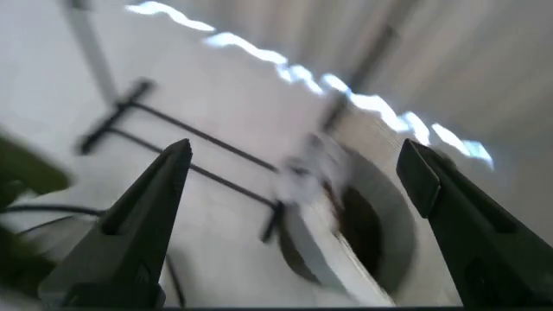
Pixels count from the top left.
What's the distance to point [158, 72] from the camera position (inches)? No need to be exact. -> approximately 48 inches
How far off is point [264, 153] from whoever took this picture (inches)? No need to be exact. -> approximately 45 inches
Distance of point [392, 86] from camera < 100 inches? -> yes
Point [312, 174] to point [356, 175], how far (inches)? No need to be exact. -> approximately 15 inches
Is point [356, 175] at a shallower depth than point [312, 174]? -> no
How far off is point [296, 292] from whoever took this picture (inches)? No need to be exact. -> approximately 36 inches
Range to point [264, 218] (inches)? No need to be exact. -> approximately 40 inches
How far does point [264, 153] sit from point [392, 86] (inches)? No need to be exact. -> approximately 28 inches
